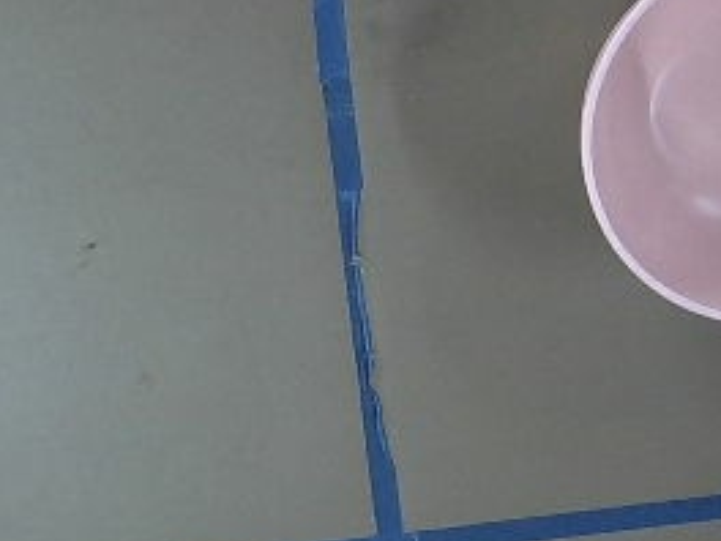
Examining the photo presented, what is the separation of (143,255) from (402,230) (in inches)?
3.59

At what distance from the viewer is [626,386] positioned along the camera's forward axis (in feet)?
1.52

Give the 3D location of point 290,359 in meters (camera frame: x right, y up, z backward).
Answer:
(-0.025, -0.032, -0.455)

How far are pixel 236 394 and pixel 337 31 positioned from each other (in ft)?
0.44

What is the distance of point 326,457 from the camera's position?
46.6 cm

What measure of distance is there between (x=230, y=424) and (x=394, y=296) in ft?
0.25

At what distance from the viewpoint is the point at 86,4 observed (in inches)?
16.45

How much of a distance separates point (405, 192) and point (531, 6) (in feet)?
0.25

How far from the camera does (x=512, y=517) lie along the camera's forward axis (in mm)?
476

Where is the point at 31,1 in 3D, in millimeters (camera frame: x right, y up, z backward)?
(-110, 90, -417)

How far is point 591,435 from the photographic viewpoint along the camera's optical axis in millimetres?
469

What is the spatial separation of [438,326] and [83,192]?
134mm

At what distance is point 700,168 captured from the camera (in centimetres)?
44.0

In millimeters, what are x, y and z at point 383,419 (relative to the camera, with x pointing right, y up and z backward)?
(8, -54, -463)

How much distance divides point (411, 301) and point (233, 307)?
0.06 m

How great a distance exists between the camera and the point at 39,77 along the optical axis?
0.42 m

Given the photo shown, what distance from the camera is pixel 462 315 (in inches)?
17.88

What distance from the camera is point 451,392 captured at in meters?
0.46
